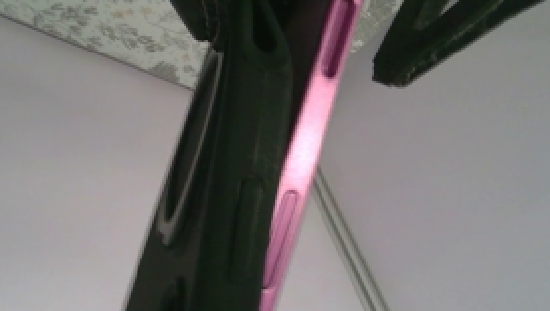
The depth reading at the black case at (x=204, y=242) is 6 cm.
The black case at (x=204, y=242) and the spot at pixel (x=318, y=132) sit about 3 cm from each other.
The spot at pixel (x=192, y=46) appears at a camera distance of 63 cm.
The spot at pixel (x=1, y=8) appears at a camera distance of 48 cm.
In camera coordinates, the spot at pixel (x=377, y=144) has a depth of 77 cm.
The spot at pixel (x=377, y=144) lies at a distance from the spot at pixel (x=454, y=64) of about 19 cm.
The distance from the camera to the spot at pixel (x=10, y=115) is 42 cm.
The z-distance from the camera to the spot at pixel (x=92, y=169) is 45 cm.
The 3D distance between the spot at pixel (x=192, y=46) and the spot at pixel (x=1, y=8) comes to 26 cm.
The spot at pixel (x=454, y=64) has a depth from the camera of 70 cm.
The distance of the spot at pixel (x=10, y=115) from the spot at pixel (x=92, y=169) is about 11 cm.
